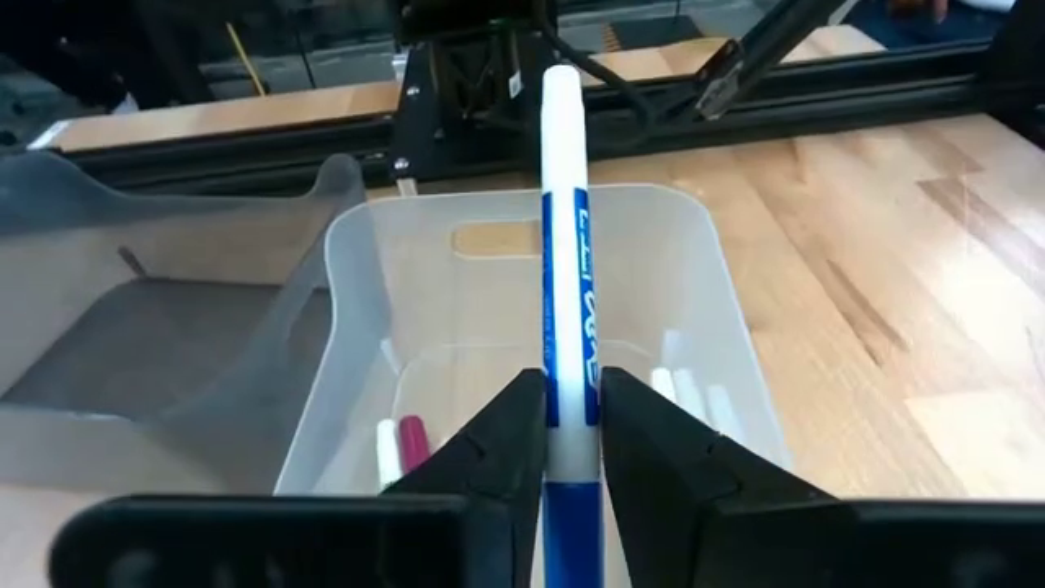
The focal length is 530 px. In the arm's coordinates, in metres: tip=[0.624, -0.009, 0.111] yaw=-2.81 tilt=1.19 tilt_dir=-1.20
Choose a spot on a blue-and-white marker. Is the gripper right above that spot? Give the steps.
Blue-and-white marker: pixel (562, 280)
Spot straight below the gripper: (575, 391)
Offset right in the image ≈ -0.001 m
Offset up in the image ≈ 0.015 m
Image right, in the arm's axes = (cos(yaw), sin(yaw)) = (cos(-2.81), sin(-2.81)) = (-0.946, -0.326)
Image up, in the arm's axes = (-sin(yaw), cos(yaw)) = (0.326, -0.946)
Move = offset right × image right + offset up × image up = -0.001 × (-0.946, -0.326) + 0.015 × (0.326, -0.946) = (0.006, -0.014) m
Goal = tip + move = (0.624, -0.009) + (0.006, -0.014) = (0.630, -0.023) m
Length of the move = √(0.006² + (-0.014)²) = 0.015 m
Lined up (within 0.02 m)? 0.015 < 0.02, so yes
